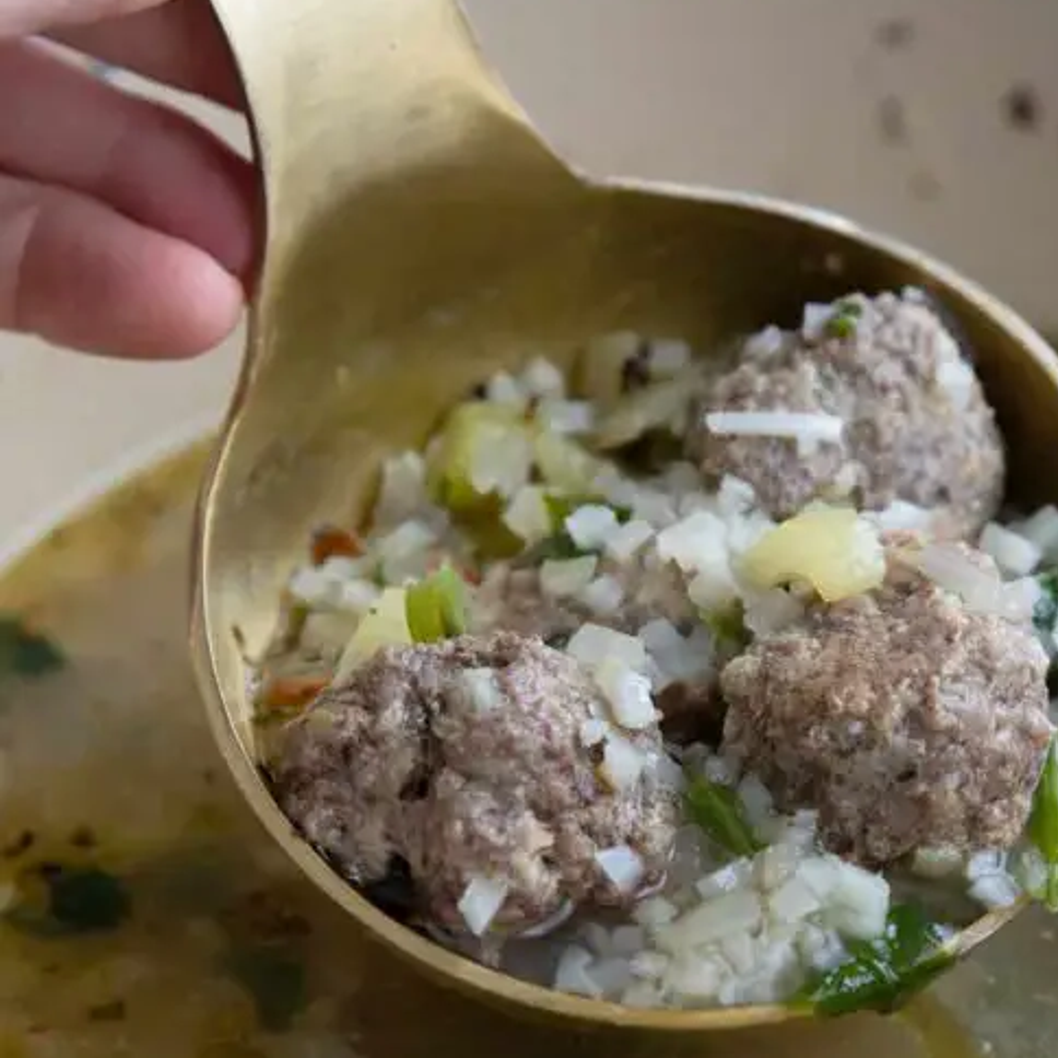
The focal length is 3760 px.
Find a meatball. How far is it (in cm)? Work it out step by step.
Position in the image: (477, 788)
Edges: (285, 744), (669, 833)
Size in pixels = sqrt((669 - 285)^2 + (833 - 744)^2) = 394 px
Physical size ≈ 3.6 cm
Depth = focal length * physical size / size in pixels = 3760 * 3.6 / 394 = 34.4 cm
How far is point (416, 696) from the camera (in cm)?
34.6
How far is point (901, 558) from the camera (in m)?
0.35
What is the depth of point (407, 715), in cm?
34.5
